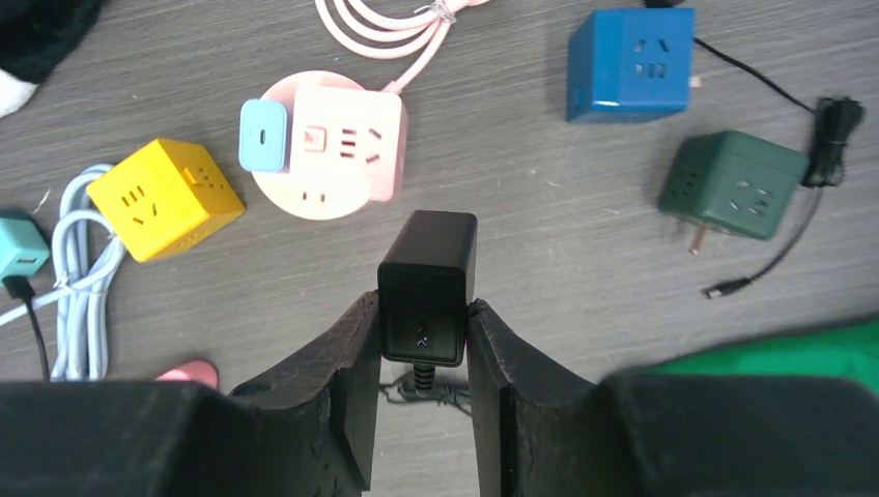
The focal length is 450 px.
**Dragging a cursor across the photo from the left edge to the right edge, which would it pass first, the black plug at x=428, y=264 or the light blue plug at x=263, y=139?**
the light blue plug

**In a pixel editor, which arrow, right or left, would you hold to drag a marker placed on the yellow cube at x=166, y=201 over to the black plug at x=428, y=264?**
right

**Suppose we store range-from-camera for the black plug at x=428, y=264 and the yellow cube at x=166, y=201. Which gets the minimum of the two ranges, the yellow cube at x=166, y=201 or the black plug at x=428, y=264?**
the black plug

